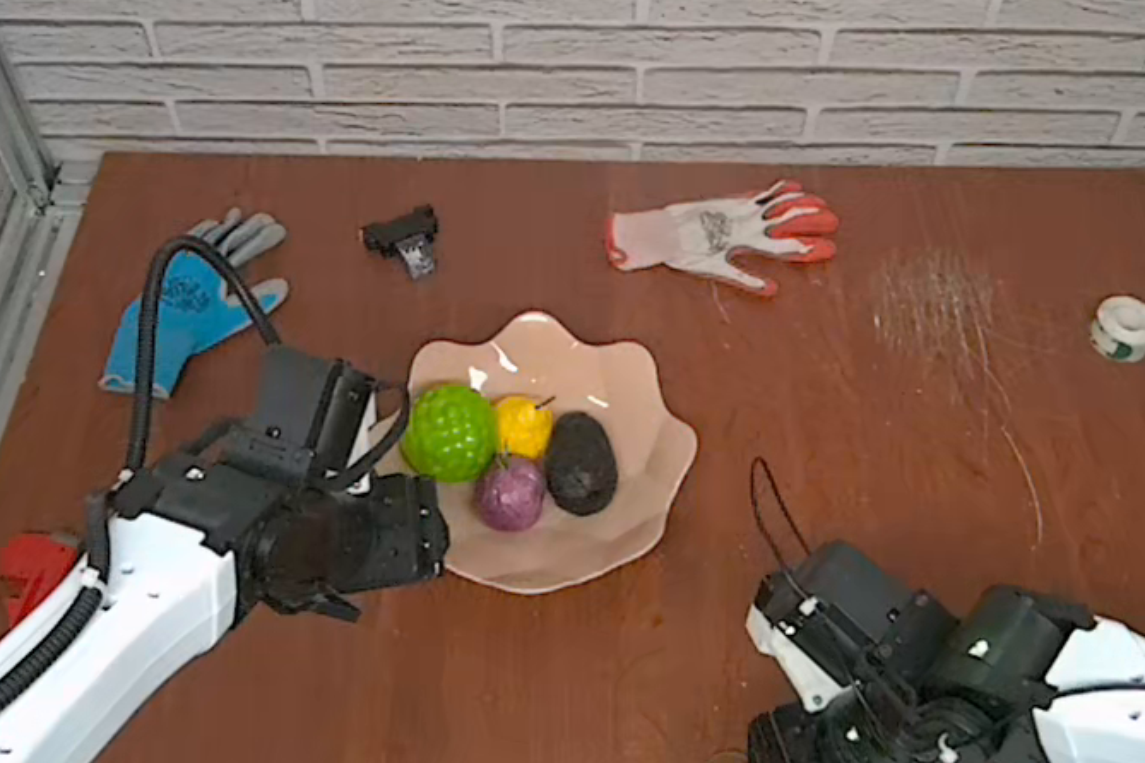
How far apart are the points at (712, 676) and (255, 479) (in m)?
0.443
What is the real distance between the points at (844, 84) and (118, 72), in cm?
70.0
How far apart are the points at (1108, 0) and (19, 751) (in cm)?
106.8
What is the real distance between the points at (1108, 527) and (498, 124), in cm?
66.7
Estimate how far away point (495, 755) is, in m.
0.876
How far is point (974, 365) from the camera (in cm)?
111.3
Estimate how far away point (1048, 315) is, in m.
1.142
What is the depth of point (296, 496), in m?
0.633
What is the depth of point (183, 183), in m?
1.240
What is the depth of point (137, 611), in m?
0.530
